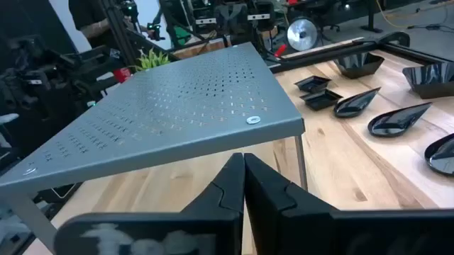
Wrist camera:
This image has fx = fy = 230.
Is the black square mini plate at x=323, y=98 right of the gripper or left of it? right
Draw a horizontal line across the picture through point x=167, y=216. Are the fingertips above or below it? above
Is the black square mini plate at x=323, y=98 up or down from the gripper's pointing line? down
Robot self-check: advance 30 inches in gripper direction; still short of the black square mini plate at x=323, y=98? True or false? false
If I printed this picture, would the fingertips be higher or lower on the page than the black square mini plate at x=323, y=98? lower
